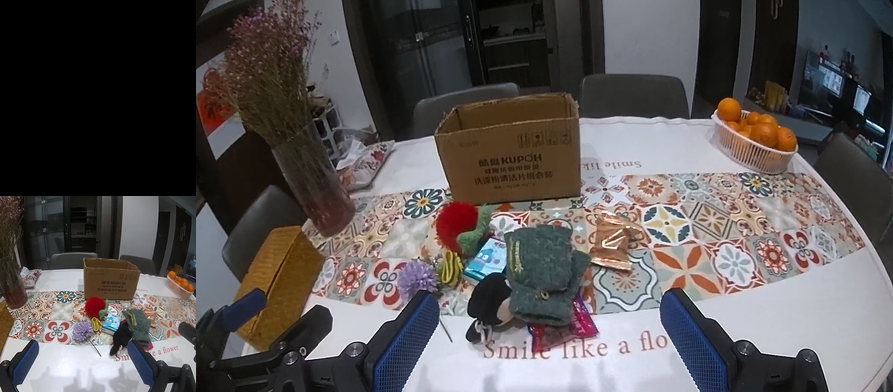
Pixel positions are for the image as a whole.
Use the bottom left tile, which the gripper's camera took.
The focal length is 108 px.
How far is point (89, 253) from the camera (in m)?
0.719
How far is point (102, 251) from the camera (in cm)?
155.2
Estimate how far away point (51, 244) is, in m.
1.382
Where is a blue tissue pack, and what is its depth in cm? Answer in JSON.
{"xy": [111, 324], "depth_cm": 34.0}
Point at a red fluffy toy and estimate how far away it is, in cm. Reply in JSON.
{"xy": [95, 306], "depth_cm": 35.7}
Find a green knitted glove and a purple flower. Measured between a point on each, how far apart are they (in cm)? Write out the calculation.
Green knitted glove: pixel (137, 324), depth ≈ 27.8 cm
Purple flower: pixel (82, 330), depth ≈ 29.5 cm
Offset in the image plane ≈ 15.5 cm
Depth offset = 29.5 − 27.8 = 1.7 cm
Distance = √(offset in the image plane² + depth offset²) = √(15.5² + 1.7²) = 15.6 cm
